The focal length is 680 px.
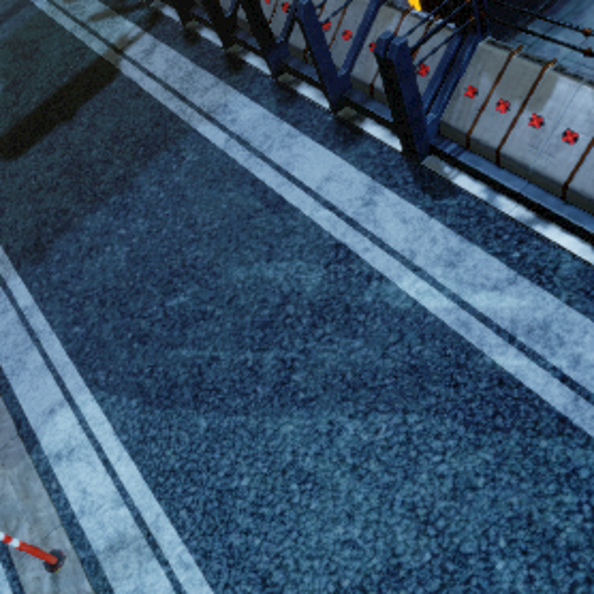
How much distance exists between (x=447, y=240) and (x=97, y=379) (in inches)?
143

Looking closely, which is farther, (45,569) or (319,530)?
(45,569)

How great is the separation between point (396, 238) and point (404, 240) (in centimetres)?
9

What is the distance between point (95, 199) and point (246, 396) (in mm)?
3873

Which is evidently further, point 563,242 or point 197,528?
point 563,242

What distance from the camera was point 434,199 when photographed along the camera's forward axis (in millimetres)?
6589

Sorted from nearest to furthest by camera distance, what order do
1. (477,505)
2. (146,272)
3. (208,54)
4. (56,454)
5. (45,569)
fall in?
1. (477,505)
2. (45,569)
3. (56,454)
4. (146,272)
5. (208,54)

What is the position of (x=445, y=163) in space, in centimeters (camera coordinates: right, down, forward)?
(138, -122, 676)

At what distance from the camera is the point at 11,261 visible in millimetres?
8394

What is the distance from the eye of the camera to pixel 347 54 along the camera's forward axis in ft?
24.8

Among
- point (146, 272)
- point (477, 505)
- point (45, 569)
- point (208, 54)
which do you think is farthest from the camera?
point (208, 54)

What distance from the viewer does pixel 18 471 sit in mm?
6336

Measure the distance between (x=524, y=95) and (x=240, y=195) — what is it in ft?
9.79

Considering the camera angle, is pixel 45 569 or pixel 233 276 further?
pixel 233 276

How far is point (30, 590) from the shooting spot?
18.1ft

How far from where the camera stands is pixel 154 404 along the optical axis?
628 centimetres

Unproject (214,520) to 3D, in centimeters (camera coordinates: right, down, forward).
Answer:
(-68, 183, 536)

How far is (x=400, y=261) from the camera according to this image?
6.29 m

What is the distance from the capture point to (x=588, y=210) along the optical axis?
5.70 m

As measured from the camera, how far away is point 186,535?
5359 millimetres

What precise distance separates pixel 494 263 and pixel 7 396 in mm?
5065

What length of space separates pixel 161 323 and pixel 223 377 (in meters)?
1.08

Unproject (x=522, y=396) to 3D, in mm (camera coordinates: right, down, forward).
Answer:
(1654, 764, 5149)
